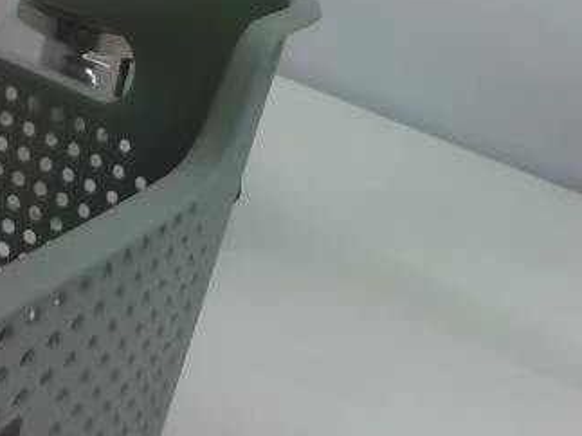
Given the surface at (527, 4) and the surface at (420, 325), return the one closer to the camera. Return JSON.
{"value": "surface at (420, 325)"}

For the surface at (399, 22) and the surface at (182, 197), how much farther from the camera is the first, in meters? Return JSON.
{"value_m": 0.631}

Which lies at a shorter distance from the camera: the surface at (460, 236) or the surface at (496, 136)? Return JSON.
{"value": "surface at (460, 236)"}

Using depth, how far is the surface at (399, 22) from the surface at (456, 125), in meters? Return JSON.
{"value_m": 0.096}

